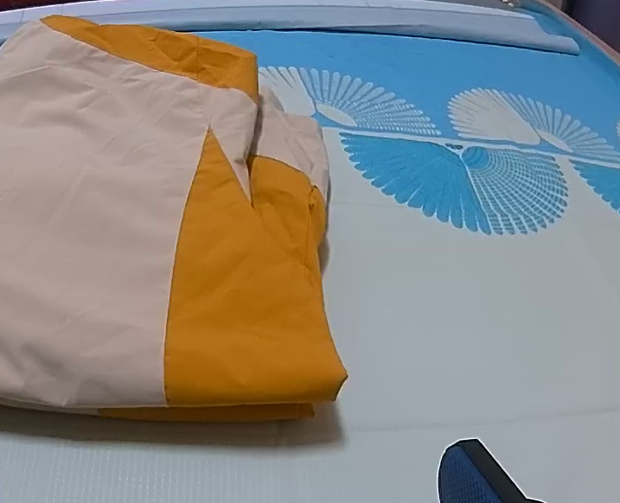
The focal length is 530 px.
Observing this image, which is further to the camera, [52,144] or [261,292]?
[52,144]

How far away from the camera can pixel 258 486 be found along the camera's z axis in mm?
269

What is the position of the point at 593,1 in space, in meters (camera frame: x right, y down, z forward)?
(0.768, -0.649, 1.148)

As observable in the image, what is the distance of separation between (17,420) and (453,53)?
810mm

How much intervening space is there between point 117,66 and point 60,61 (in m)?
0.05

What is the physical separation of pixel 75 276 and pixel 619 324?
42.9cm

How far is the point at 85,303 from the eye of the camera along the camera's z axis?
0.862 ft

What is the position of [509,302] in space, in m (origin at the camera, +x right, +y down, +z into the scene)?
(0.162, 0.038, 0.409)

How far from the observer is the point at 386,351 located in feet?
1.16

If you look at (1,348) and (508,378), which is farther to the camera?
(508,378)

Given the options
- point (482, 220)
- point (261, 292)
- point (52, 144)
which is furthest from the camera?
point (482, 220)

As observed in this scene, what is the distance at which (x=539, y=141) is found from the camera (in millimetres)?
634

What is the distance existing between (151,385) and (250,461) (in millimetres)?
76

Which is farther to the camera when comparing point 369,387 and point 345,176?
point 345,176

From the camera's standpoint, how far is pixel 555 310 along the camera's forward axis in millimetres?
410

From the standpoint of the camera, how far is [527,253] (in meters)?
0.46

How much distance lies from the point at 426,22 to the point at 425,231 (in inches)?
22.71

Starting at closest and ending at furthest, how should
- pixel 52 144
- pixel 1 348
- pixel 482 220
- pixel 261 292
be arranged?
pixel 1 348 < pixel 261 292 < pixel 52 144 < pixel 482 220

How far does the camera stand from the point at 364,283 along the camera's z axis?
39.7 cm

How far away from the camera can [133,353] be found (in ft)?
0.82

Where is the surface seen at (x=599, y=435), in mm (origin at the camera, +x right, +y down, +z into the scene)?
(213, 124, 327)

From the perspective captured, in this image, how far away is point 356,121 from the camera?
23.10 inches

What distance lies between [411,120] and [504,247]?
8.50 inches
